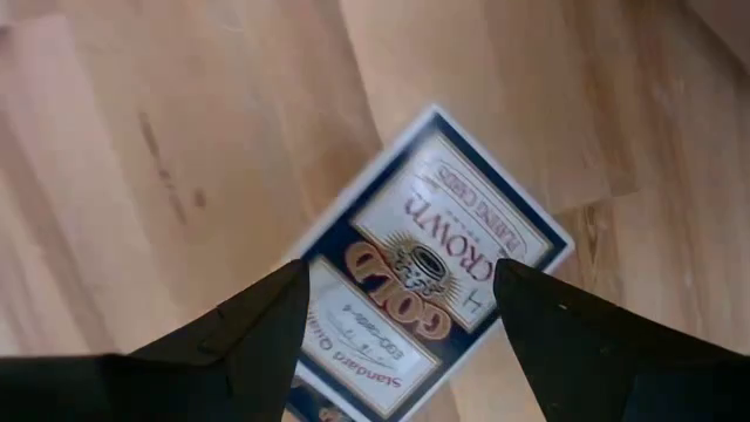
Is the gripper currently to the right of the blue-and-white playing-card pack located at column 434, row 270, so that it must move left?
No
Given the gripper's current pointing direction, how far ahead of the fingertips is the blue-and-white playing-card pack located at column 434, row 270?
~3 centimeters
